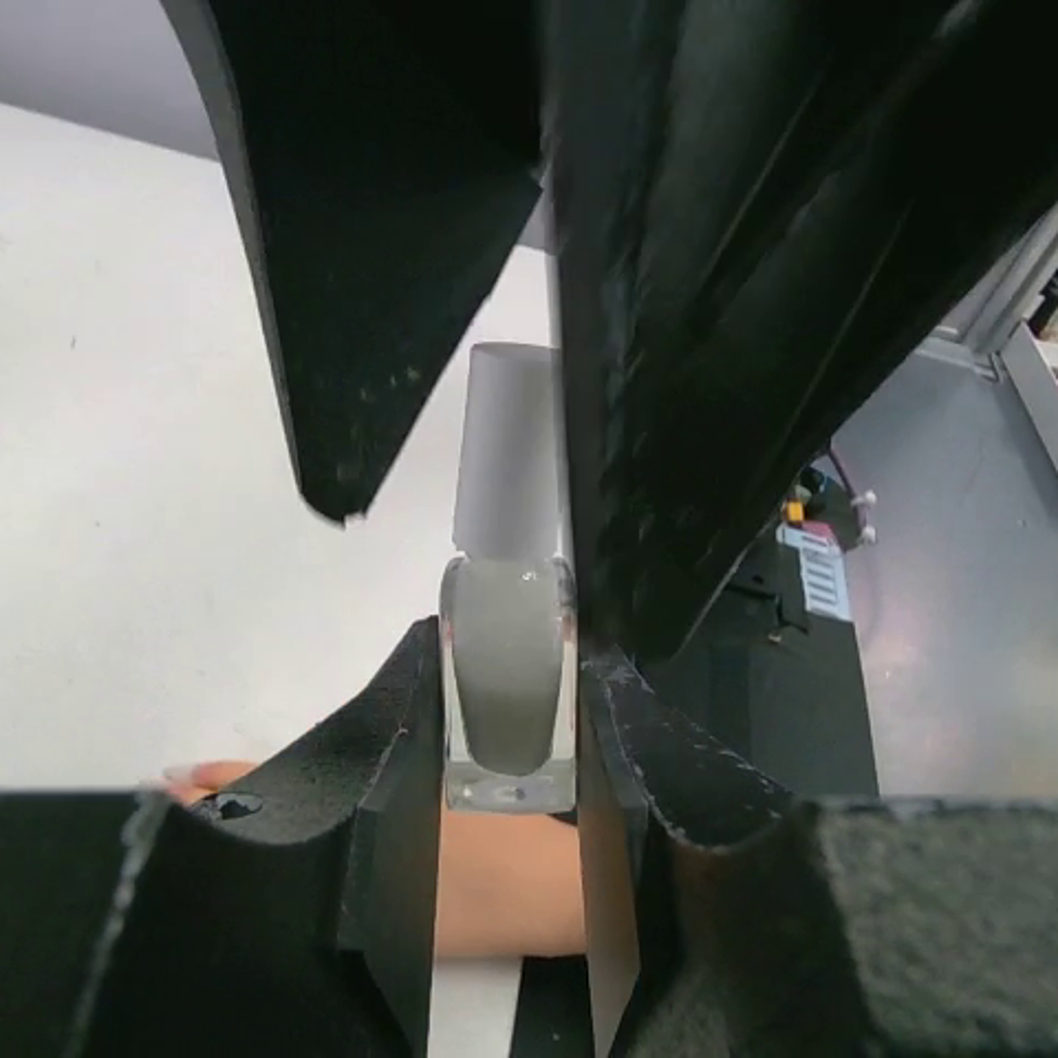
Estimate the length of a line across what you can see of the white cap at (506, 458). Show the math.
Actual span ≈ 3.1 cm
Opposite edges: (506, 344), (506, 558)
Apparent span = 558 - 344 = 214 px
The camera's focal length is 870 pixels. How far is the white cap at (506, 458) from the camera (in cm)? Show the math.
Depth = focal length × actual span / apparent span = 870 × 3.1 / 214 = 12.6 cm
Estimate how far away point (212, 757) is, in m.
0.381
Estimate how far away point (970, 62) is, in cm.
8.8
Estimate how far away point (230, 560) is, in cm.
45.5
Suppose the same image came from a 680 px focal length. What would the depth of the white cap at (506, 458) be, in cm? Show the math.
Depth = focal length × actual span / apparent span = 680 × 3.1 / 214 = 9.9 cm
